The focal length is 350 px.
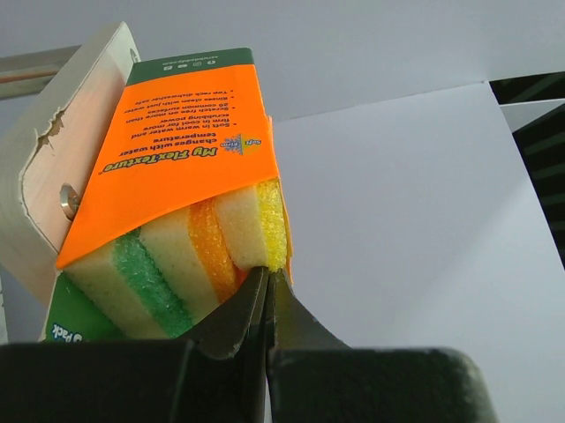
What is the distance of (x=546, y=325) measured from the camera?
22.36 inches

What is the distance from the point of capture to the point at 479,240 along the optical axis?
1.947 ft

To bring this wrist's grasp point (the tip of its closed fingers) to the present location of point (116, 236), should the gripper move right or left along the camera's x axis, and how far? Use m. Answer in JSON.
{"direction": "left", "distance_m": 0.046}

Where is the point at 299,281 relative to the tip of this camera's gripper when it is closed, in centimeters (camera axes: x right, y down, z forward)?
(2.8, 9.0, 43.5)

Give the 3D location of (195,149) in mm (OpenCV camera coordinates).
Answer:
(-36, -25, 134)

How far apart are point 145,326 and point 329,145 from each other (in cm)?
53.5

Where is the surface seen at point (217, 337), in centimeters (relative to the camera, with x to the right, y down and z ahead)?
(-1.5, 2.7, 7.4)

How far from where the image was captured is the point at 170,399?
0.03 meters

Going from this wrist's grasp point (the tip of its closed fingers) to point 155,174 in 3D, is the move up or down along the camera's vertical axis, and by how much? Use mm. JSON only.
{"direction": "up", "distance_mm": 39}

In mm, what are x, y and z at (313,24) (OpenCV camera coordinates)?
(32, -240, 431)

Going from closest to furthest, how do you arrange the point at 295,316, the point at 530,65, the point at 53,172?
1. the point at 295,316
2. the point at 53,172
3. the point at 530,65

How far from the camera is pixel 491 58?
0.59 metres

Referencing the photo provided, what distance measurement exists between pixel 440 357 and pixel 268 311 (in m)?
0.07

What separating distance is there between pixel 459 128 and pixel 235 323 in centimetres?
66.6

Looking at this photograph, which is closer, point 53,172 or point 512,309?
point 53,172

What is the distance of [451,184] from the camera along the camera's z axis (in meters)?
0.61

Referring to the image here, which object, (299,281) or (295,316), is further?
(299,281)

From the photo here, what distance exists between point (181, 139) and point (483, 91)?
68.6cm

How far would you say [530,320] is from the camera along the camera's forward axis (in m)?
0.57

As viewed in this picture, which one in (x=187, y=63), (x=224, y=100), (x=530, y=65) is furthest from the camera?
(x=530, y=65)

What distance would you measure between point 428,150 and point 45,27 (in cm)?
57.3

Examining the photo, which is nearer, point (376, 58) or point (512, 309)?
point (376, 58)

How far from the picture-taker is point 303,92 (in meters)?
0.56

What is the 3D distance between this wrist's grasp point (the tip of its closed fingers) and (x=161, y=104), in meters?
0.09

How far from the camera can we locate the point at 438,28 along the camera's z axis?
0.49 metres

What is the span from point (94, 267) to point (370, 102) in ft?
2.01

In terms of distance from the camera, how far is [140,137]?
14.3 cm
